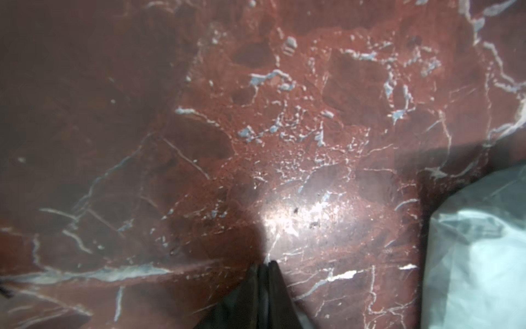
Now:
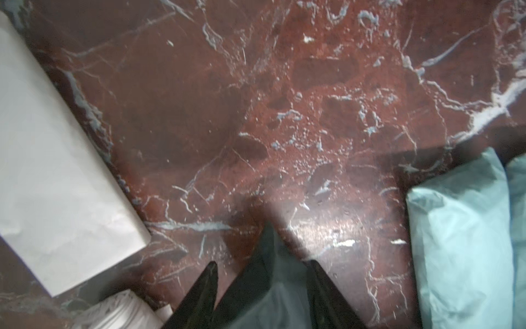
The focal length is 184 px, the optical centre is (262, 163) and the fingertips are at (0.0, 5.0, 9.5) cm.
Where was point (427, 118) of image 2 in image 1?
[472, 100]
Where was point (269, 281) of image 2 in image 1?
out of view
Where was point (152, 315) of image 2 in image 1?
out of view
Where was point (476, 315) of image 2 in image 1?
out of view
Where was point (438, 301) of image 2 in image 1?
out of view
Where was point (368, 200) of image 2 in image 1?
[380, 218]
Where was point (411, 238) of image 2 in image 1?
[426, 263]
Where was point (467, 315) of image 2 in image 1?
out of view
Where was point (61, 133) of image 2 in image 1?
out of view
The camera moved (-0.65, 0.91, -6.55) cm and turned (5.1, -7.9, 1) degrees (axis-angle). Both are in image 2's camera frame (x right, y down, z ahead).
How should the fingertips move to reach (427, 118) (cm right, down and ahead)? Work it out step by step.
In image 1: (472, 100)
Lens distortion: small
Corrected for the turn = (472, 100) rotated by (-5.1, 7.9, -1) degrees = (532, 103)
Shift in x = 532 - 427 = 105 px
Pixels from centre = 532 - 262 = 270 px
Depth = (focal length × move right - pixels from centre × move ahead) / shift = (184 × (-0.65) - 270 × (-6.55)) / 105 = (-119.6 - (-1768.5)) / 105 = 1648.9 / 105 = 15.7 cm
Right of the camera = (x - centre x) × depth / focal length = (427 - 262) × 15.7 / 184 = 14.1 cm
Down from the camera = (y - centre y) × depth / focal length = (118 - 163) × 15.7 / 184 = -3.8 cm
Offset = (right, down, depth) - fingertips = (14.1, -3.8, 15.7) - (0.0, 5.0, 9.5) = (14.1, -8.8, 6.2) cm
If I closed now, would that point be between the fingertips? no
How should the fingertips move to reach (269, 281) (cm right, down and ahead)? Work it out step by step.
In image 1: out of view, so can't triangulate
Estimated depth ≈ 12.8 cm
Right of the camera ≈ 0.5 cm
Down from the camera ≈ 7.6 cm
Offset = (right, down, depth) - fingertips = (0.5, 7.6, 12.8) - (0.0, 5.0, 9.5) = (0.5, 2.6, 3.3) cm
If I closed now, would that point be between the fingertips? no
